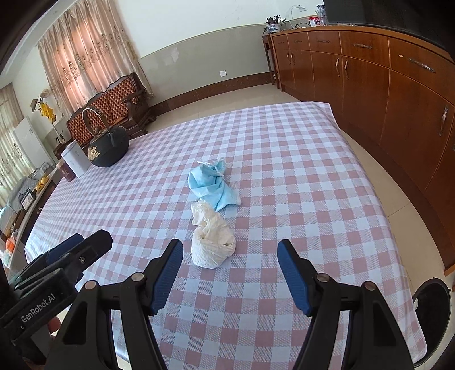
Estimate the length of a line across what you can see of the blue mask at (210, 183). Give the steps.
True size ≈ 5.7 cm
Edge pixels: (201, 162), (221, 209)
Size in pixels = √((221 − 201)² + (209 − 162)²) = 51 px
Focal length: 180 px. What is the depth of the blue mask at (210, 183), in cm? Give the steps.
Depth = focal length × true size ÷ size in pixels = 180 × 5.7 ÷ 51 = 20.1 cm
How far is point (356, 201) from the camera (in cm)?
15.8
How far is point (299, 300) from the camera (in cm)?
6.9
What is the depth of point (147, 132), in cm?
192.8
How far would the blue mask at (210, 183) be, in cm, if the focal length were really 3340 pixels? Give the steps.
Depth = focal length × true size ÷ size in pixels = 3340 × 5.7 ÷ 51 = 373.3 cm
